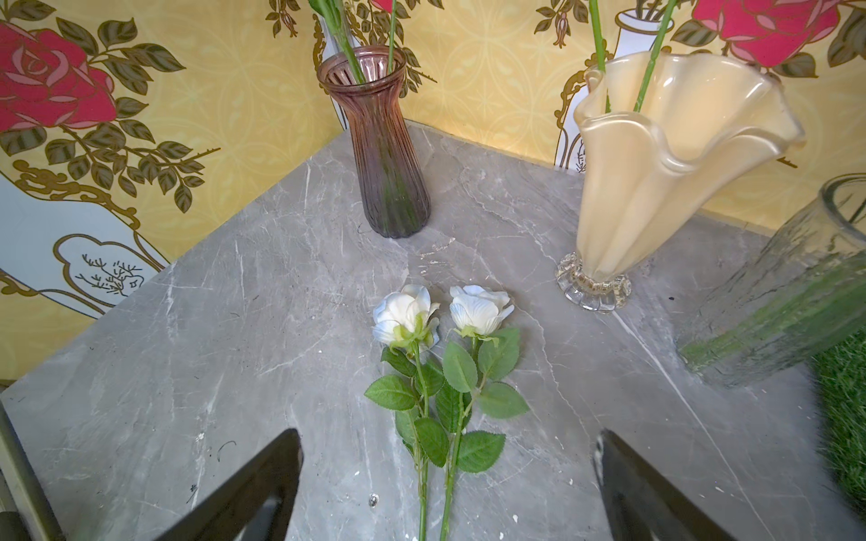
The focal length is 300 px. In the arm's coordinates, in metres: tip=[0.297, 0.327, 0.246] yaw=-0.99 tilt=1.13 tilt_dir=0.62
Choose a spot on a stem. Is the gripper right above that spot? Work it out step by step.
Stem: pixel (647, 75)
Where the gripper would land: (465, 501)
Offset right in the picture ~ 0.171 m
Offset up in the picture ~ 0.263 m
Picture right, in the arm's axes = (cos(yaw), sin(yaw)) = (cos(-0.99), sin(-0.99)) = (0.549, -0.836)
Picture up, in the arm's axes = (-sin(yaw), cos(yaw)) = (0.836, 0.549)
Move = offset right * picture right + offset up * picture up = 0.171 * (0.549, -0.836) + 0.263 * (0.836, 0.549) = (0.314, 0.001) m
Target = tip + move = (0.297, 0.327) + (0.314, 0.001) = (0.611, 0.328) m
Length of the move = sqrt(0.314**2 + 0.001**2) = 0.314 m
Lined up (within 0.02 m)? 0.314 >= 0.02, so no
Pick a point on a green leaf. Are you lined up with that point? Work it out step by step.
Green leaf: pixel (482, 446)
Where the gripper would land: (465, 501)
Offset right in the picture ~ 0.019 m
Offset up in the picture ~ 0.042 m
Picture right, in the arm's axes = (cos(yaw), sin(yaw)) = (cos(-0.99), sin(-0.99)) = (0.549, -0.836)
Picture up, in the arm's axes = (-sin(yaw), cos(yaw)) = (0.836, 0.549)
Move = offset right * picture right + offset up * picture up = 0.019 * (0.549, -0.836) + 0.042 * (0.836, 0.549) = (0.046, 0.007) m
Target = tip + move = (0.297, 0.327) + (0.046, 0.007) = (0.343, 0.334) m
Length of the move = sqrt(0.046**2 + 0.007**2) = 0.047 m
Lined up (within 0.02 m)? 0.047 >= 0.02, so no
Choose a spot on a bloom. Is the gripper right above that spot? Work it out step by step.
Bloom: pixel (479, 310)
Where the gripper would land: (465, 501)
Offset right in the picture ~ 0.023 m
Offset up in the picture ~ 0.152 m
Picture right, in the arm's axes = (cos(yaw), sin(yaw)) = (cos(-0.99), sin(-0.99)) = (0.549, -0.836)
Picture up, in the arm's axes = (-sin(yaw), cos(yaw)) = (0.836, 0.549)
Move = offset right * picture right + offset up * picture up = 0.023 * (0.549, -0.836) + 0.152 * (0.836, 0.549) = (0.140, 0.064) m
Target = tip + move = (0.297, 0.327) + (0.140, 0.064) = (0.437, 0.391) m
Length of the move = sqrt(0.140**2 + 0.064**2) = 0.154 m
Lined up (within 0.02 m)? 0.154 >= 0.02, so no
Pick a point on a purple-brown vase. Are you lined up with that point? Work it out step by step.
Purple-brown vase: pixel (395, 198)
Where the gripper would land: (465, 501)
Offset right in the picture ~ -0.080 m
Offset up in the picture ~ 0.313 m
Picture right, in the arm's axes = (cos(yaw), sin(yaw)) = (cos(-0.99), sin(-0.99)) = (0.549, -0.836)
Picture up, in the arm's axes = (-sin(yaw), cos(yaw)) = (0.836, 0.549)
Move = offset right * picture right + offset up * picture up = -0.080 * (0.549, -0.836) + 0.313 * (0.836, 0.549) = (0.218, 0.239) m
Target = tip + move = (0.297, 0.327) + (0.218, 0.239) = (0.515, 0.566) m
Length of the move = sqrt(0.218**2 + 0.239**2) = 0.323 m
Lined up (within 0.02 m)? 0.323 >= 0.02, so no
